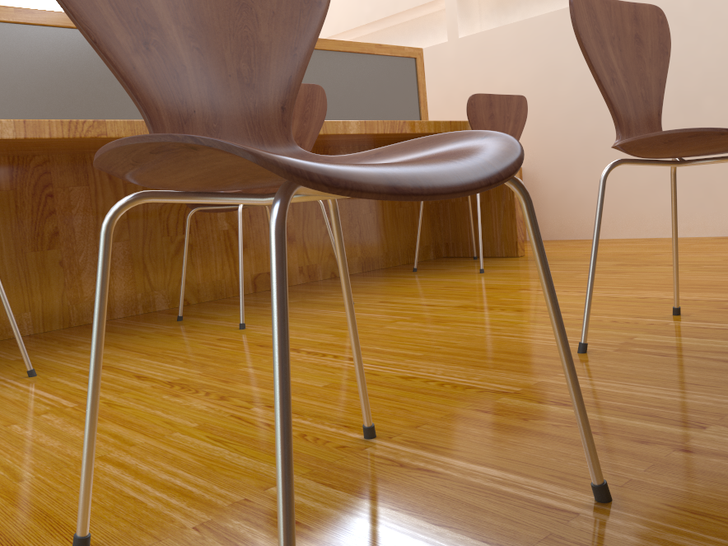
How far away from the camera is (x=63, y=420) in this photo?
1271mm

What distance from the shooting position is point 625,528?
70 cm

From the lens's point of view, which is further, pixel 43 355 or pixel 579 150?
pixel 579 150

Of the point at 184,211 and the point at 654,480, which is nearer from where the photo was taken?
the point at 654,480

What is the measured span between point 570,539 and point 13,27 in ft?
7.54

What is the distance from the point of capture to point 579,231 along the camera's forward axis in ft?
12.8

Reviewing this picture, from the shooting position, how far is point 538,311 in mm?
1882

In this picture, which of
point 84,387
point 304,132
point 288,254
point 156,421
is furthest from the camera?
point 288,254

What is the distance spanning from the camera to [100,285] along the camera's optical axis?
2.40 ft

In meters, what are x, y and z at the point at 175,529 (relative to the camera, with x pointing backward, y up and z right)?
(-0.79, -0.28, -0.20)

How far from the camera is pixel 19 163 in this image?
2.27 m

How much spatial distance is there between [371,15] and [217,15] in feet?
13.8

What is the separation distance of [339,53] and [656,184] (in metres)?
1.66

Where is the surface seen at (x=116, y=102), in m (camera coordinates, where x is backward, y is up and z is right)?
(-2.52, 0.59, -0.85)

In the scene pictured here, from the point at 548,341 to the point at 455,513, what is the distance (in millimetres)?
824

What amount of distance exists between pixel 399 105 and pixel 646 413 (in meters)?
2.63

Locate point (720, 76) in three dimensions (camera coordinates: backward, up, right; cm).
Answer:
(-326, 88, 160)

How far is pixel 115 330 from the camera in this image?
7.31ft

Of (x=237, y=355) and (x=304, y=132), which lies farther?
(x=304, y=132)

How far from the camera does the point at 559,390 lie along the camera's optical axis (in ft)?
3.83

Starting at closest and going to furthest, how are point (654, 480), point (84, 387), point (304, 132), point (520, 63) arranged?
point (654, 480) < point (84, 387) < point (304, 132) < point (520, 63)

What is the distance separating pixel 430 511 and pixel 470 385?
1.62 ft

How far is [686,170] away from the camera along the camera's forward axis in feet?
11.2
